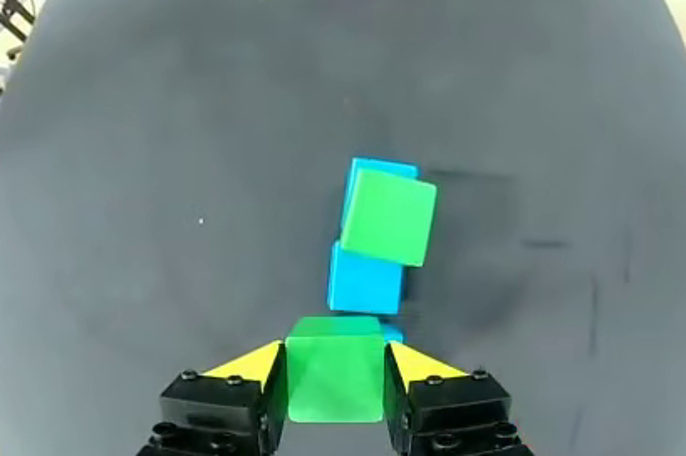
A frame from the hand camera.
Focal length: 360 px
From this photo, how wide is the green cube located at (391,212)?
2.9 centimeters
Tell me the distance from the viewpoint to the green cube located at (391,212).
12.3 centimeters
Give me the depth of the blue cube located at (364,284).
14.8 centimeters
